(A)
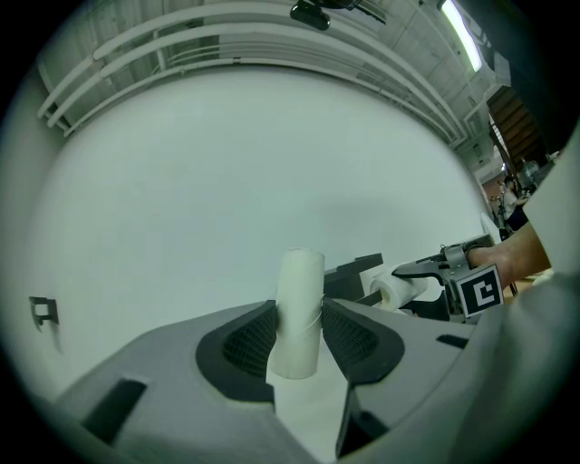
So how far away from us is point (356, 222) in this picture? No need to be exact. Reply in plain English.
It's 345 millimetres away.

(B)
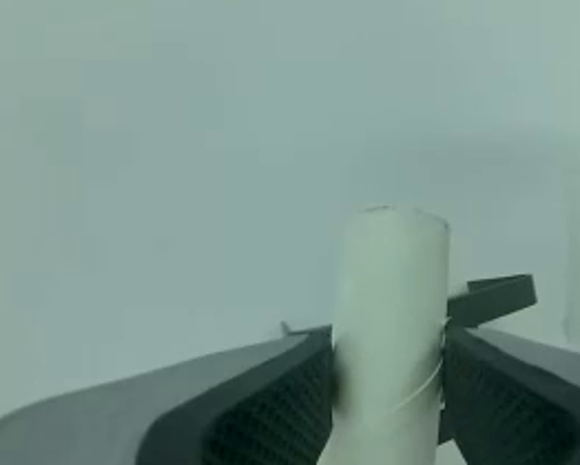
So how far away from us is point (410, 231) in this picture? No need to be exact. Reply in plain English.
Roughly 109 millimetres.

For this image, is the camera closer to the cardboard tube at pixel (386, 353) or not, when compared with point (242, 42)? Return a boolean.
true

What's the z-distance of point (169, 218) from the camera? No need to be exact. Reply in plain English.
274 millimetres.

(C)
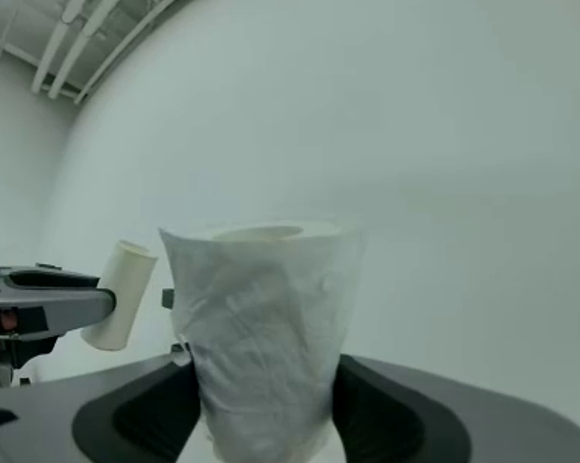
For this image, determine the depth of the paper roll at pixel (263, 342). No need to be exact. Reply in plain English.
Depth: 77 millimetres.

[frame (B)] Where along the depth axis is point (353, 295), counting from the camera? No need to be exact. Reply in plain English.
It's roughly 115 millimetres from the lens.

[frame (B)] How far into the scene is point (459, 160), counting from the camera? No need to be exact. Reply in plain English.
I'd estimate 305 millimetres.

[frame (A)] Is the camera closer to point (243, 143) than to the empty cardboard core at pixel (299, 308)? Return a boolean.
false

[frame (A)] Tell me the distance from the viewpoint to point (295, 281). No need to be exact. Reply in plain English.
It's 110 millimetres away.

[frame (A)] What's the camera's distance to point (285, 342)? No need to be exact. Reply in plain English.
Roughly 101 millimetres.

